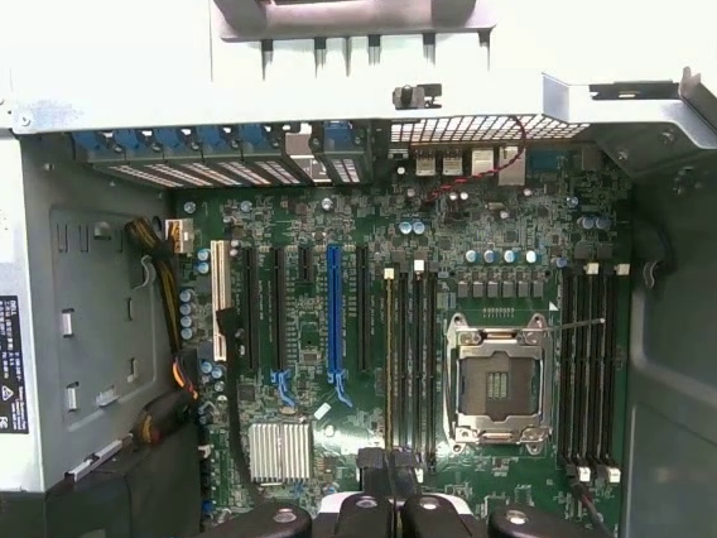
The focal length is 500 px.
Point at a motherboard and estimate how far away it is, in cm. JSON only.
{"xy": [434, 322], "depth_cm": 35.2}
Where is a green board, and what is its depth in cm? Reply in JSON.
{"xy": [538, 217], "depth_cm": 34.6}
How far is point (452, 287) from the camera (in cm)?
35.3
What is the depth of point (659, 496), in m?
0.315
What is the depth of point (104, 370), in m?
0.281
